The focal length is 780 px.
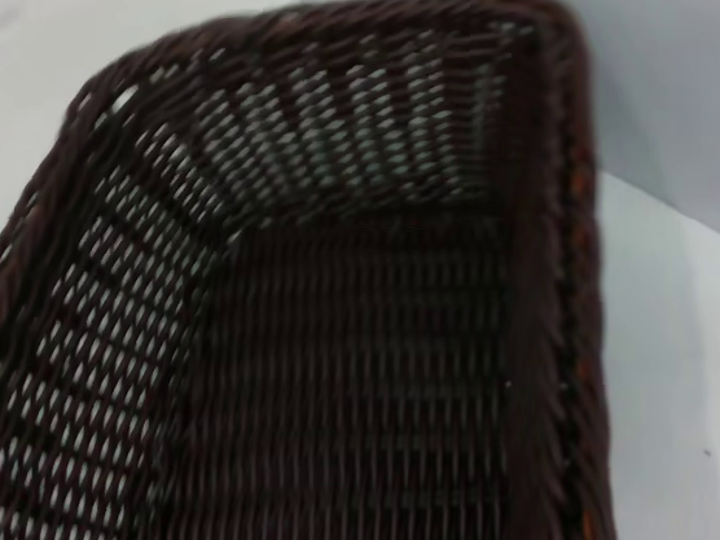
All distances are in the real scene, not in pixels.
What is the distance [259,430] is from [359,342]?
0.194ft

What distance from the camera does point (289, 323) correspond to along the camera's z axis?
0.370 meters

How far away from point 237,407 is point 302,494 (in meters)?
0.052

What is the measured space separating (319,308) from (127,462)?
109 mm

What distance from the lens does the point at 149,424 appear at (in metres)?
0.349

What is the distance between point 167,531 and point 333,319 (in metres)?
0.116

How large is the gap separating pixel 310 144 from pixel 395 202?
0.171 feet

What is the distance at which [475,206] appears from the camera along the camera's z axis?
378 mm

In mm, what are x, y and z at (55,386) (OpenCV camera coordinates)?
(-124, 48, 320)

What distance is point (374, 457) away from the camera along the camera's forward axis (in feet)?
1.065

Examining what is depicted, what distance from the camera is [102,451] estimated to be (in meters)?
0.331

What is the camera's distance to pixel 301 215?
397mm

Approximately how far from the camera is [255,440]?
0.341 m

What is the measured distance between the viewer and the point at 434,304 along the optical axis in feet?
1.176

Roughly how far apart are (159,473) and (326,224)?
0.142 meters

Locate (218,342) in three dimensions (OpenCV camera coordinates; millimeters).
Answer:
(-68, 35, 373)

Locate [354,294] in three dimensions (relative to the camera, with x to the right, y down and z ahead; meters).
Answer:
(-0.003, 0.012, 0.371)

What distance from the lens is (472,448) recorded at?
319mm
